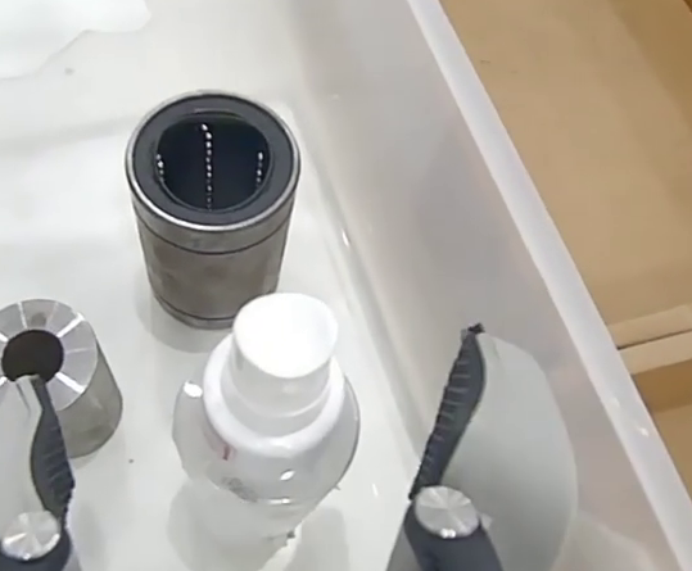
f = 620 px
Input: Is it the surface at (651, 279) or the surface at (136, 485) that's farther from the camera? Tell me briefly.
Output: I'd go with the surface at (651, 279).
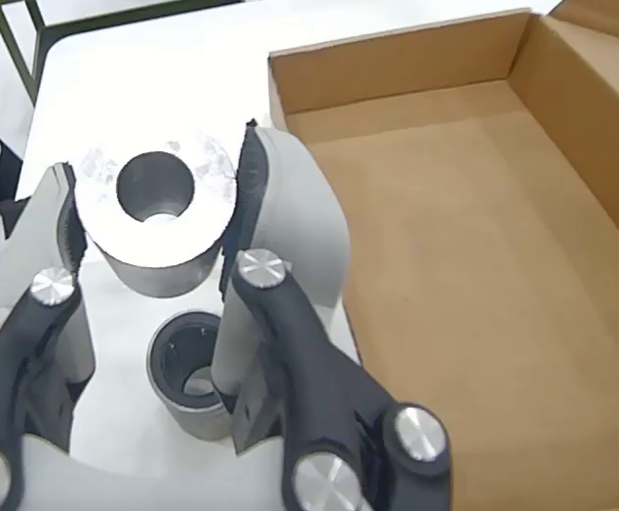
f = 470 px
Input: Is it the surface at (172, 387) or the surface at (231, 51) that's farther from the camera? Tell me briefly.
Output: I'd go with the surface at (231, 51).
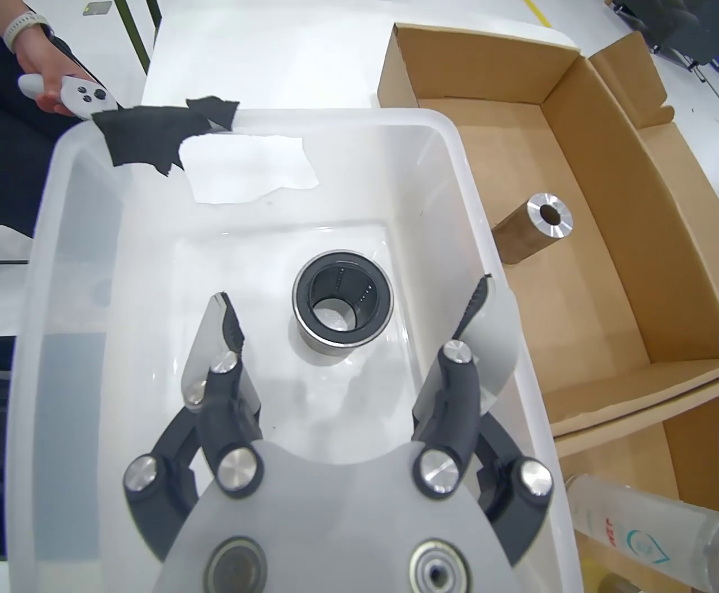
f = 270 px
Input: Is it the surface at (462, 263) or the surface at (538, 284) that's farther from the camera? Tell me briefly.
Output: I'd go with the surface at (538, 284).
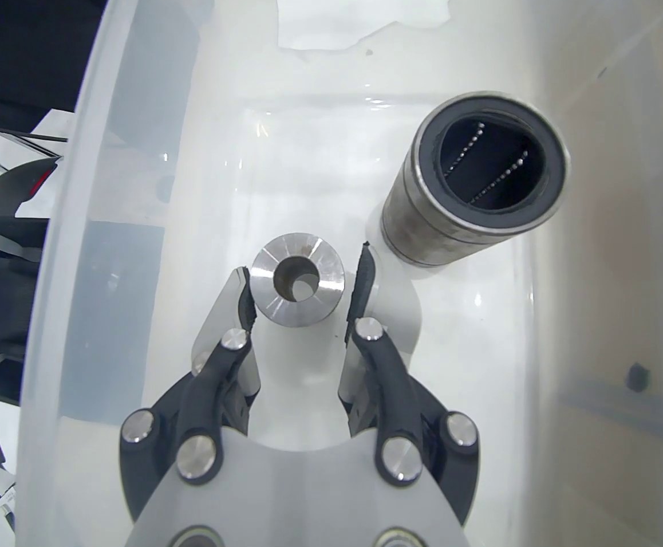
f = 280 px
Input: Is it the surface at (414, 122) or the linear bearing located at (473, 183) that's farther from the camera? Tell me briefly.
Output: I'd go with the surface at (414, 122).
